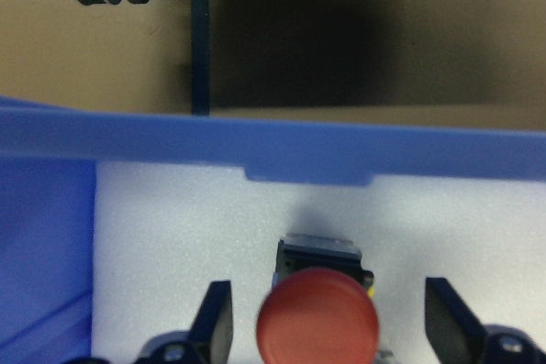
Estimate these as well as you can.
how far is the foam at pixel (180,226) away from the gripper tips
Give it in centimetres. The gap is 9.0 centimetres.
